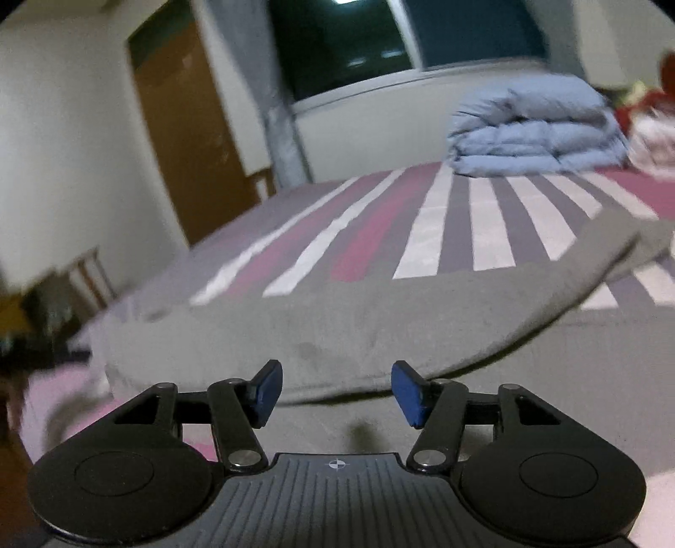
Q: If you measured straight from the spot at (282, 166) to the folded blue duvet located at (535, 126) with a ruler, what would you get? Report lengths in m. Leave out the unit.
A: 1.43
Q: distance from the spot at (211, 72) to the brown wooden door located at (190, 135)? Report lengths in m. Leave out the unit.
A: 0.49
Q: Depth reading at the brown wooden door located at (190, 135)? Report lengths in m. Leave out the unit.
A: 1.88
